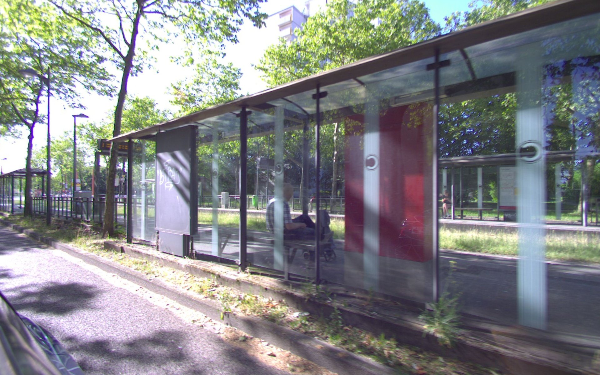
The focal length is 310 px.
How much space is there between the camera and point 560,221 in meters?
2.20

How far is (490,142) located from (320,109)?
1452 inches

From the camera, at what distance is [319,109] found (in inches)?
135

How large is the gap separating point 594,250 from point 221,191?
7762 millimetres

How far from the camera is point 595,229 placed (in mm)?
9007

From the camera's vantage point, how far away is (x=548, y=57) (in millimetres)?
2260

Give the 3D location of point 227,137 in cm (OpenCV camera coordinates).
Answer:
(-152, -108, 702)

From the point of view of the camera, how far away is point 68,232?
10586 mm

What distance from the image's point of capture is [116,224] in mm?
9151

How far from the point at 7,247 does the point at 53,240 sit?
132cm

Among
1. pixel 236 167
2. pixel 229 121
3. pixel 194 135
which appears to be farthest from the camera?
pixel 229 121

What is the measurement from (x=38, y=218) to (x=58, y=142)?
5024 cm

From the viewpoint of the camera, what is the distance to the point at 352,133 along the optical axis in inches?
137

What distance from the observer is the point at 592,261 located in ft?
20.3

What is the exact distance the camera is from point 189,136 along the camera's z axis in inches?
208

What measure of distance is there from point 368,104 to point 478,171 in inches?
1328

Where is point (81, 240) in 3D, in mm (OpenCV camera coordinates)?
(-5847, 1424, 8511)

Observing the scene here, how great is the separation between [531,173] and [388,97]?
1.35 meters

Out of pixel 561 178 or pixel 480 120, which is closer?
pixel 561 178

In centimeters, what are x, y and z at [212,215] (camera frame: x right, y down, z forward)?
(-131, 44, 487)

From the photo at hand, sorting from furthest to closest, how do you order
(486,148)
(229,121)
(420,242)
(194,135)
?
(486,148) > (420,242) > (229,121) > (194,135)

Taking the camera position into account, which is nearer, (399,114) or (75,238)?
(399,114)

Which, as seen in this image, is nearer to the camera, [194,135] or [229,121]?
[194,135]
